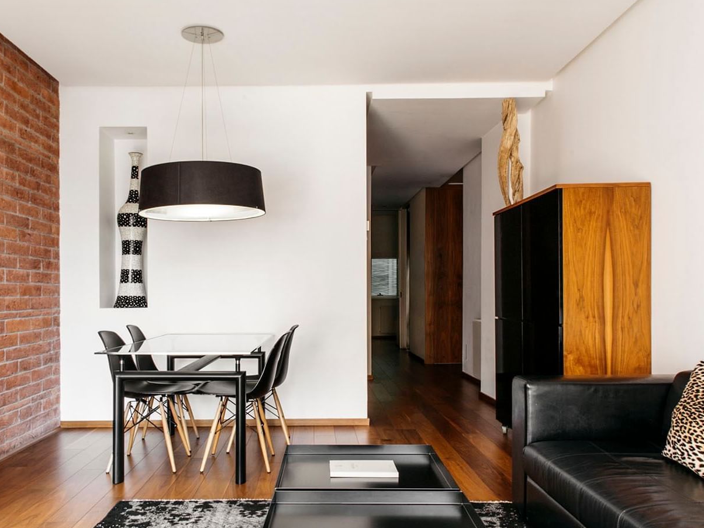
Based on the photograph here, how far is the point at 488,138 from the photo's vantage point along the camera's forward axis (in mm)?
6137

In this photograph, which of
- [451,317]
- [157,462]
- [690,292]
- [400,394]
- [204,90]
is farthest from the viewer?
[451,317]

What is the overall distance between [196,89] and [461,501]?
3958 mm

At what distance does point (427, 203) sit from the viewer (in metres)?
9.32

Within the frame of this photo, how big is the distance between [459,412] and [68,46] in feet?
14.1

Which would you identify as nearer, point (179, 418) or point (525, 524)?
point (525, 524)

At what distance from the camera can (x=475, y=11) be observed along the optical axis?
12.2 feet

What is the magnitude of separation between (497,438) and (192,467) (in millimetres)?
2228

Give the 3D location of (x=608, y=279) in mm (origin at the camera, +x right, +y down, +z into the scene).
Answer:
(1435, 91, 3502)

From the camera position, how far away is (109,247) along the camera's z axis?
4.96 meters

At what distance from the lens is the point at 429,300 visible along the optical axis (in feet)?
30.0

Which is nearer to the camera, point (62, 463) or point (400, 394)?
point (62, 463)

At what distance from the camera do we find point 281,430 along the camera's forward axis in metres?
4.71

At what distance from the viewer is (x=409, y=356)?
10.3m

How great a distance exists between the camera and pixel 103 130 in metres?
4.87

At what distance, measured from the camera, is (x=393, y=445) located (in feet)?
8.48

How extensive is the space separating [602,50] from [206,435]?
3900 millimetres

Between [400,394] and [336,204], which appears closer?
[336,204]

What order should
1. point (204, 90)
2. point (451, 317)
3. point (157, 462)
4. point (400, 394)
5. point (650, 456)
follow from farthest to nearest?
point (451, 317) → point (400, 394) → point (204, 90) → point (157, 462) → point (650, 456)

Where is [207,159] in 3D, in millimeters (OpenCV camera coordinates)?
(-1206, -868, 4929)

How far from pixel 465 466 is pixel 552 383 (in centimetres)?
121

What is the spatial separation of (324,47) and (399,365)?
18.6 feet

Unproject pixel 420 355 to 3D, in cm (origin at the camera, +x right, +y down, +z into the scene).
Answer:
(108, 147, 975)
